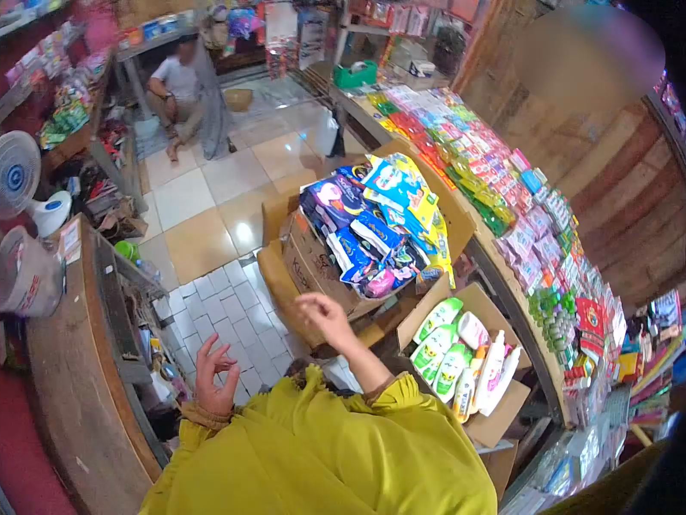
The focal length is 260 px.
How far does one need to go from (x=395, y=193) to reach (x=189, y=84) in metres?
1.694

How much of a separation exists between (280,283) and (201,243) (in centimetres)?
75.3

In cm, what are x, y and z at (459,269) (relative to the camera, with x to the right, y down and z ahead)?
(69.6, 6.9, 145.9)

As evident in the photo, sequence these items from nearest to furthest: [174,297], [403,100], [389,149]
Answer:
[389,149] → [403,100] → [174,297]

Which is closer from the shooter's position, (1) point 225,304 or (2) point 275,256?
(2) point 275,256

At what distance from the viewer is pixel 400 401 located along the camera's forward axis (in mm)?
386

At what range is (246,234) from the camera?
8.068 ft

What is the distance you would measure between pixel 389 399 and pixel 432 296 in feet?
1.347

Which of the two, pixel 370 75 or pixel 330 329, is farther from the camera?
pixel 370 75

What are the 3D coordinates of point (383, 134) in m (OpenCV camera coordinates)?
(0.157, -0.442, 0.876)

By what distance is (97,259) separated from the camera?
0.572m

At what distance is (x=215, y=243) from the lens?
4.568 feet

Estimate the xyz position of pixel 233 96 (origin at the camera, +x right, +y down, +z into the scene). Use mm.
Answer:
(-798, -1259, 1623)

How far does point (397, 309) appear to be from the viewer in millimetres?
845

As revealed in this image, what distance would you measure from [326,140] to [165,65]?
151.8cm

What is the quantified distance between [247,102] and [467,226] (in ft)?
6.179

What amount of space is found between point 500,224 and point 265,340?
1195 mm

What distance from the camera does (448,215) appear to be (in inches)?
31.96

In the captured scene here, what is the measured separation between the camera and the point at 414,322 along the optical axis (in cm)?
72.6

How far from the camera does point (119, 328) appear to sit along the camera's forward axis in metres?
0.547

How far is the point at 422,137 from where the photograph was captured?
0.877 m

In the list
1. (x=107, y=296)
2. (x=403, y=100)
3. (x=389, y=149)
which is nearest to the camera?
(x=107, y=296)

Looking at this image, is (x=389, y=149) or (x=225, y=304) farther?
(x=225, y=304)
